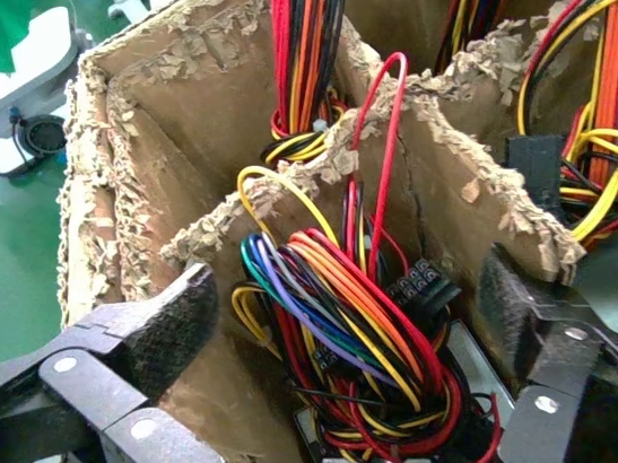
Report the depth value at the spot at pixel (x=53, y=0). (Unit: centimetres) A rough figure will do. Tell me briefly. The range from the camera to the spot at pixel (x=53, y=0) is 224 cm.
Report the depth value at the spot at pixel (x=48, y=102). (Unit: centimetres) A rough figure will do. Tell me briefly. The range from the camera to the spot at pixel (x=48, y=102) is 164 cm.
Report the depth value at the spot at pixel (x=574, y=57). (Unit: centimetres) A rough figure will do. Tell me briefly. The range from the camera to the spot at pixel (x=574, y=57) is 16 cm.
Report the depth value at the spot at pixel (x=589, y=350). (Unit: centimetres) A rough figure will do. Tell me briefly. The range from the camera to the spot at pixel (x=589, y=350) is 9 cm.
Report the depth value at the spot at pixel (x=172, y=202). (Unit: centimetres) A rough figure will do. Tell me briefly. The range from the camera to the spot at pixel (x=172, y=202) is 21 cm.
